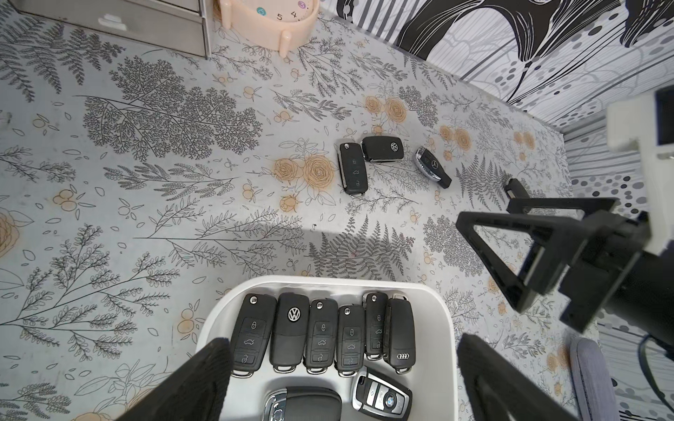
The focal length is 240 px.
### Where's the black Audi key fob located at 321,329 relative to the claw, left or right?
Left

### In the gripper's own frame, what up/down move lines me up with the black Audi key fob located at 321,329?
Down 12.9 cm

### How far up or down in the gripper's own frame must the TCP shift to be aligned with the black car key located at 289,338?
Down 12.4 cm

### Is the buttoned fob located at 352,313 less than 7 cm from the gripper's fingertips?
No

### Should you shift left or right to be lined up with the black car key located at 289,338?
Left

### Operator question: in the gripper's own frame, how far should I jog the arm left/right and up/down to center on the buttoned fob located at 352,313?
Right 1.3 cm and down 12.8 cm

